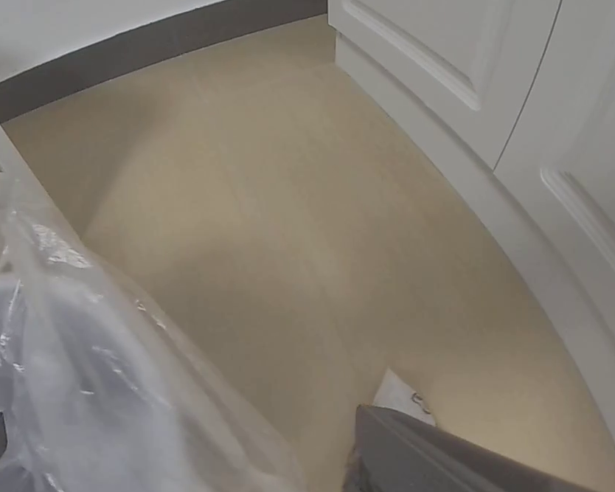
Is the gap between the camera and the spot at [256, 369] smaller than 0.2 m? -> no
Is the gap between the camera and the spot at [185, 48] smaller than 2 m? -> yes
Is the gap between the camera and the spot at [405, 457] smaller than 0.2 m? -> yes
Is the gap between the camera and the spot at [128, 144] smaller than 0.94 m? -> yes
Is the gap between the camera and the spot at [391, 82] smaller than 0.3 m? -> no
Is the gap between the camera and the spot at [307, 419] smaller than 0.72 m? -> yes
